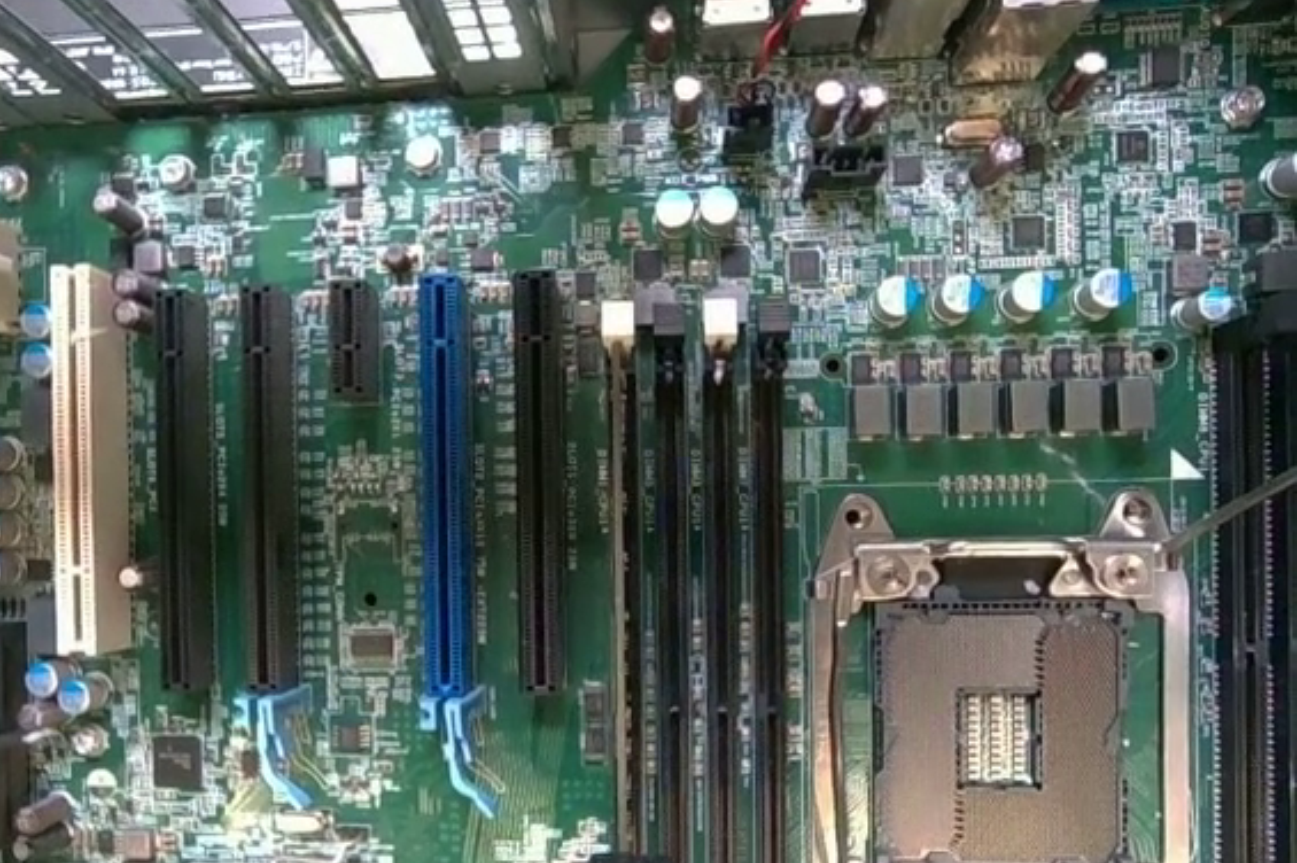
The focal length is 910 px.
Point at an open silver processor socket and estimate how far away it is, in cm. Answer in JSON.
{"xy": [997, 740], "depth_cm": 18.9}
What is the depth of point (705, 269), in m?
0.195
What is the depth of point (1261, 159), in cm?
18.3
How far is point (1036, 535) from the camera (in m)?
0.187
